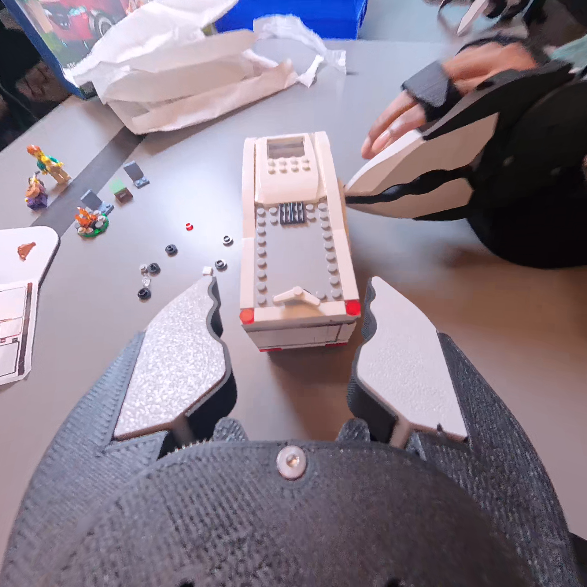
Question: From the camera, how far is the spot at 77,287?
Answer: ~23.7 centimeters.

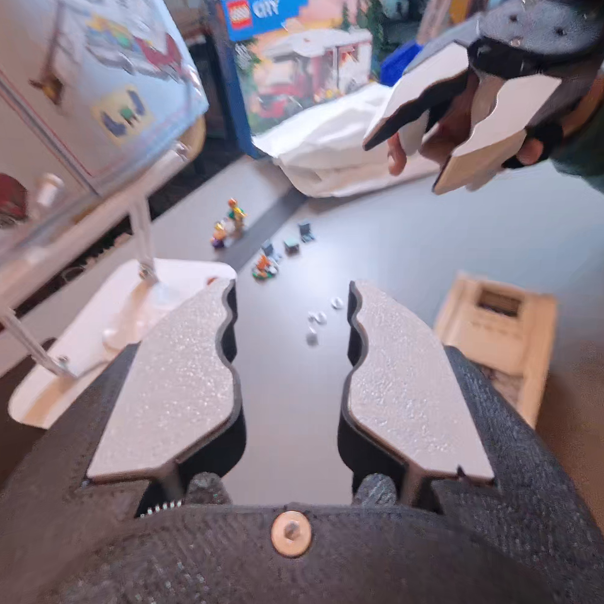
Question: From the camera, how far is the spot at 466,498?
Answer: ~5.9 centimeters.

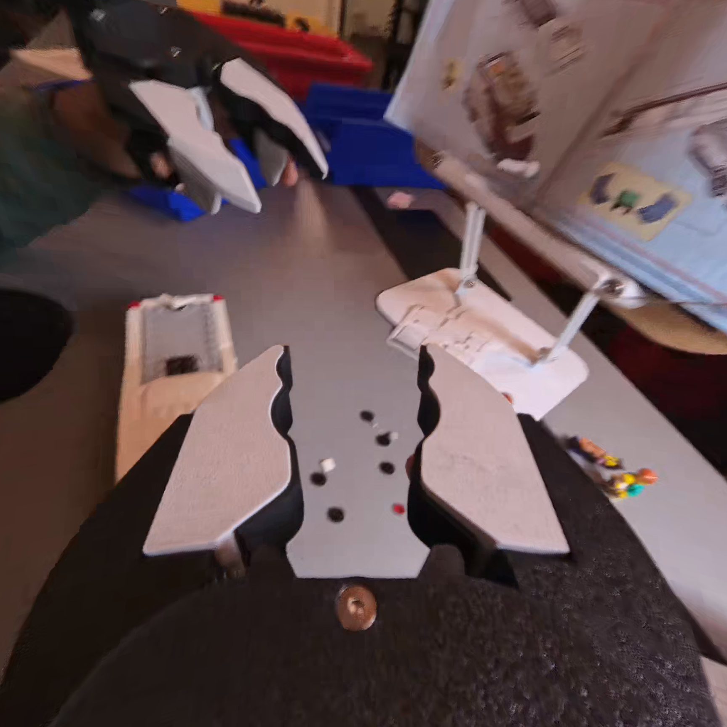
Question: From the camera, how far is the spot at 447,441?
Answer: ~8.3 centimeters.

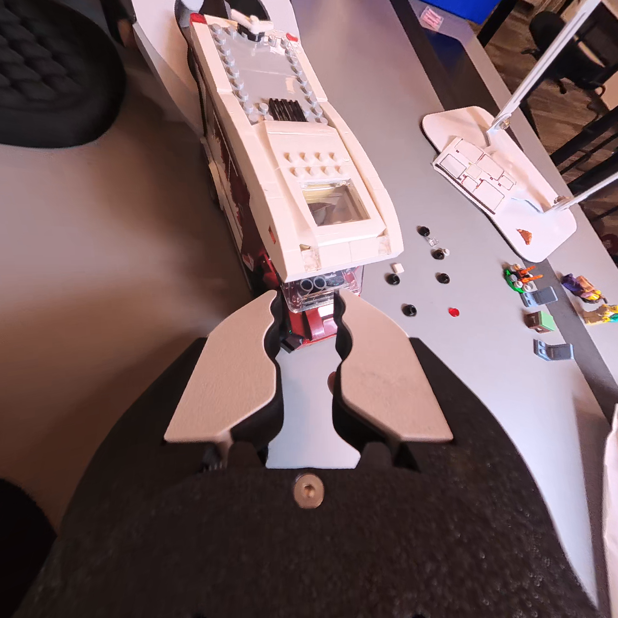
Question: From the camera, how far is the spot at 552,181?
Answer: ~38.8 centimeters.

